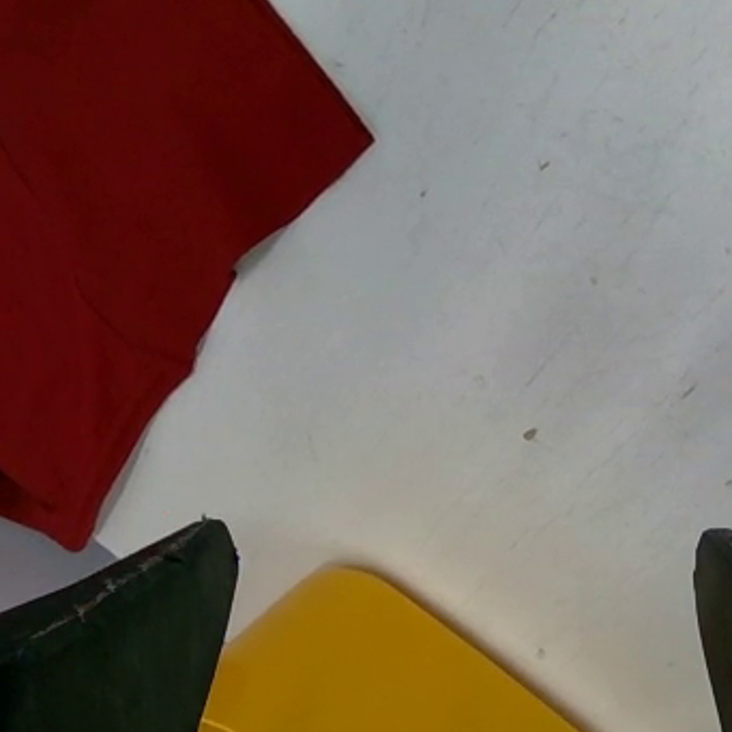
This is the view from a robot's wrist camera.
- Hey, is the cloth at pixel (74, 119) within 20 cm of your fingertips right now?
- No.
